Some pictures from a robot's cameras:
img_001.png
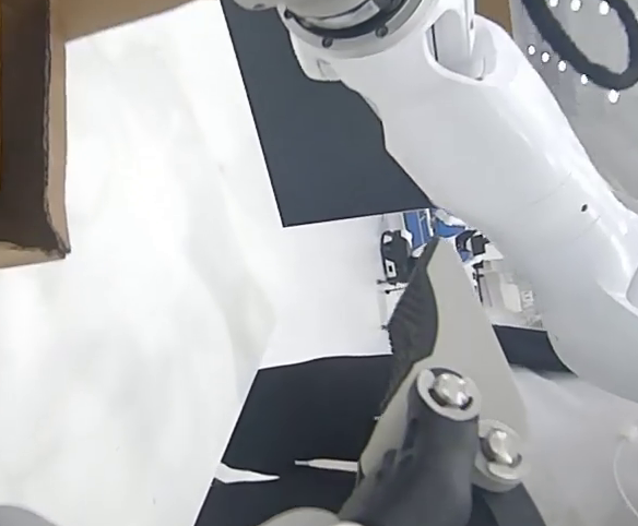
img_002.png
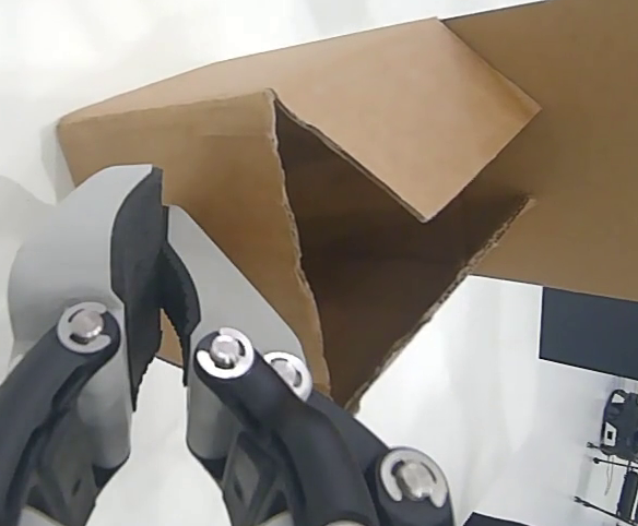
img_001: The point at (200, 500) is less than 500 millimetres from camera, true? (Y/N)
Y

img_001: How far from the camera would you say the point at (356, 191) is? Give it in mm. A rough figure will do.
Measured from the camera, the point at (356, 191) is 1230 millimetres away.

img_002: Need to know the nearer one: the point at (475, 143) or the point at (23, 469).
Looking at the point at (475, 143) and the point at (23, 469), what sits nearer the lens is the point at (23, 469).

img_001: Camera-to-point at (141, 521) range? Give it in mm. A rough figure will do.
The distance from the camera to the point at (141, 521) comes out to 317 millimetres.

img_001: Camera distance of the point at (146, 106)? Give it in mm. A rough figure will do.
From the look of it, the point at (146, 106) is 377 millimetres from the camera.

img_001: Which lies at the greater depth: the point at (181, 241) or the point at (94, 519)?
Looking at the point at (181, 241) and the point at (94, 519), the one further back is the point at (181, 241).

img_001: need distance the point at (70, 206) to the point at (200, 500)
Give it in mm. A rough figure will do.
Measured point to point, the point at (70, 206) and the point at (200, 500) are 241 millimetres apart.

